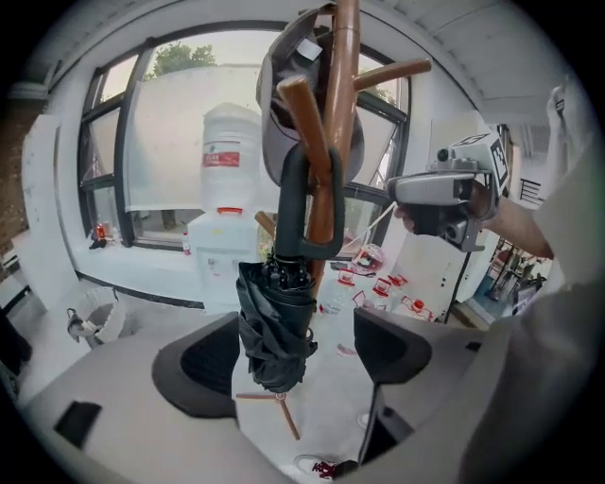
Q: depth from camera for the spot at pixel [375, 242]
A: Approx. 1420 millimetres
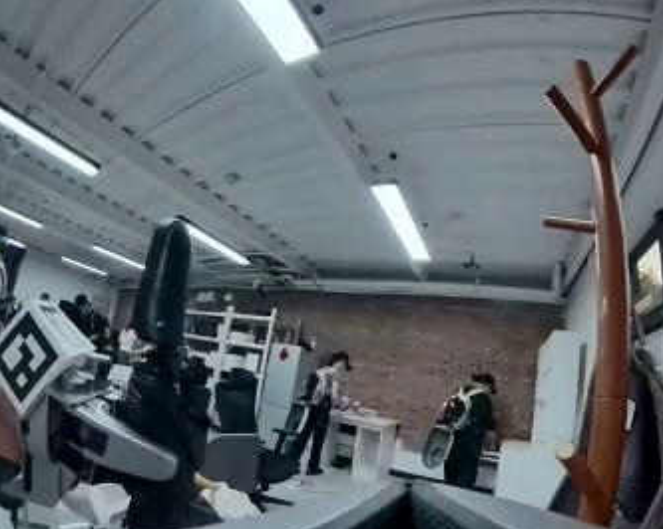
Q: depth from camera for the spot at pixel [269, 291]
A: Approx. 5163 millimetres
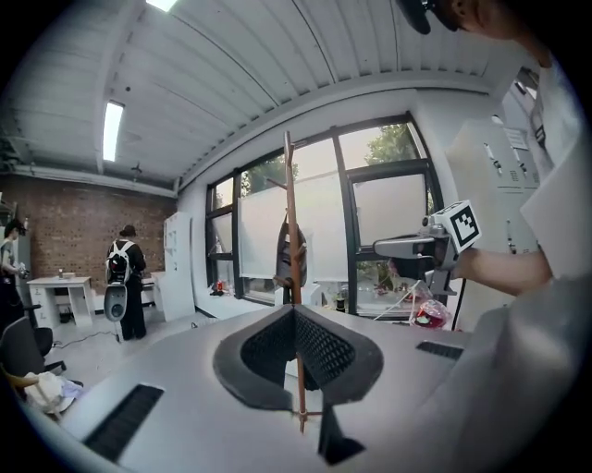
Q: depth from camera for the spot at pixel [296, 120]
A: Approx. 1370 millimetres
